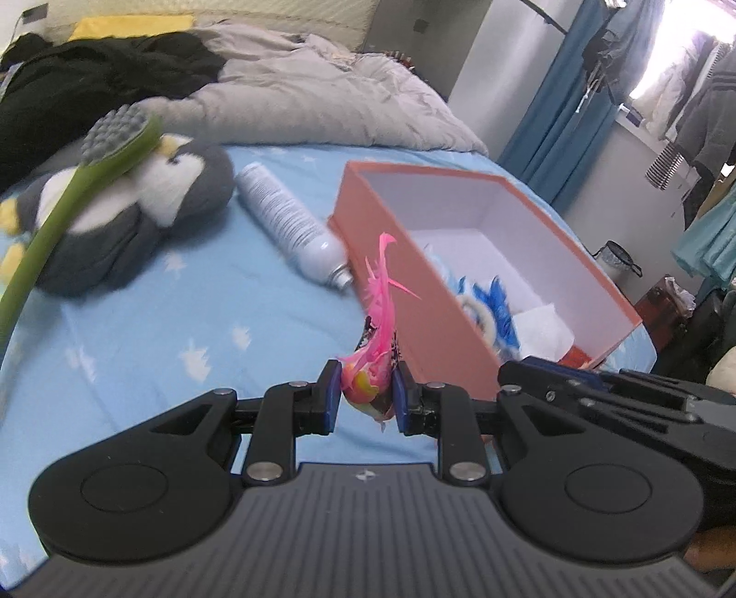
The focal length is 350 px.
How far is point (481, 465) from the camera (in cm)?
6.1
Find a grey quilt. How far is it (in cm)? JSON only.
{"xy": [284, 88], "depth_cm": 59.2}
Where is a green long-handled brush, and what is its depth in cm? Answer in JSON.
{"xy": [123, 135], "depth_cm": 26.9}
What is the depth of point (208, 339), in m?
0.314
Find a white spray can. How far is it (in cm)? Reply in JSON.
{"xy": [310, 245], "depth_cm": 38.9}
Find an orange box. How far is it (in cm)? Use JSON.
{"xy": [479, 223], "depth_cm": 60.3}
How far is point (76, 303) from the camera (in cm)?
27.0
